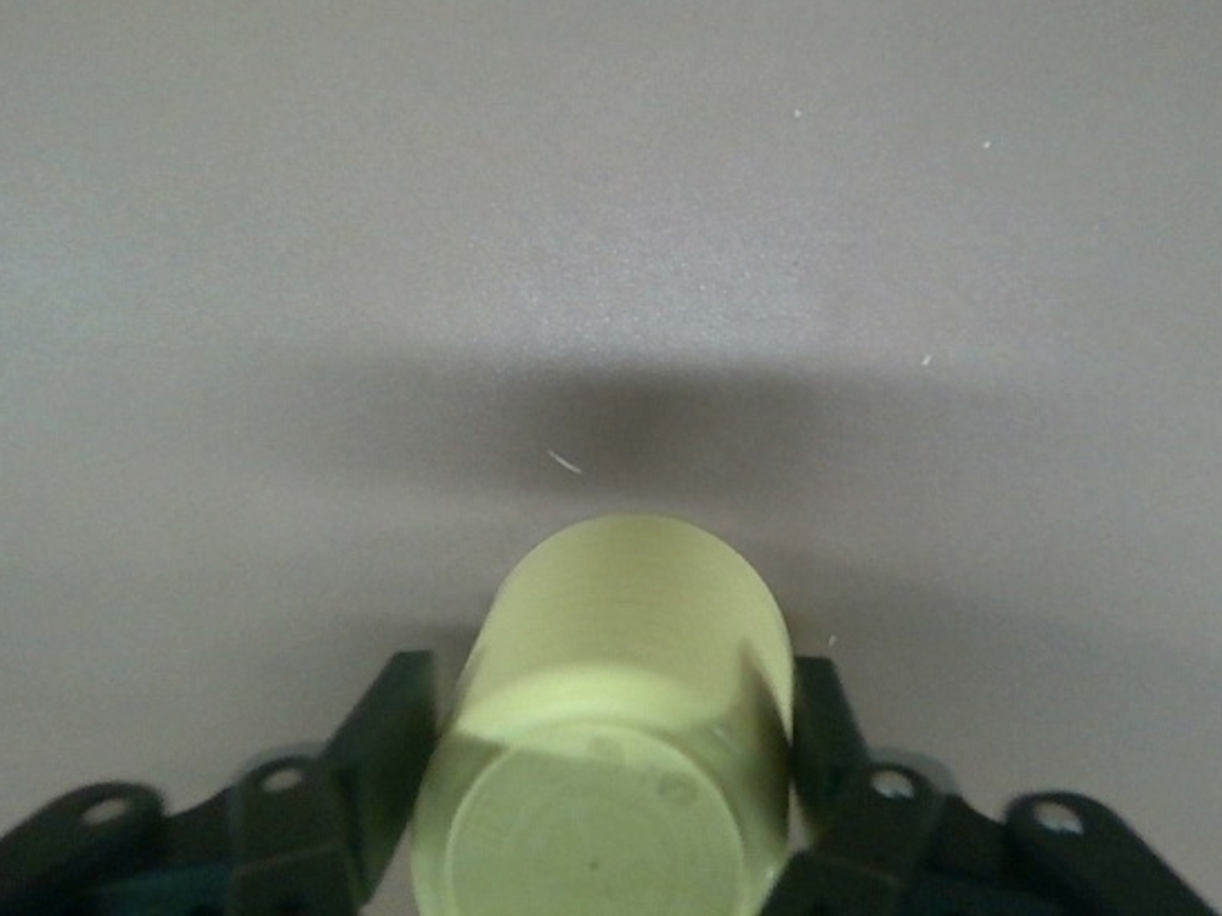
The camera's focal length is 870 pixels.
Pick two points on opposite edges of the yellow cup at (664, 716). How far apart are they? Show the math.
Actual size ≈ 5.4 cm
Edges: (452, 716), (789, 716)
Apparent size = 789 - 452 = 337 px
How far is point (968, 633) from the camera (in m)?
0.204
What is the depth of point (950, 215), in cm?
20.3
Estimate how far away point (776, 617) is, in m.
0.185
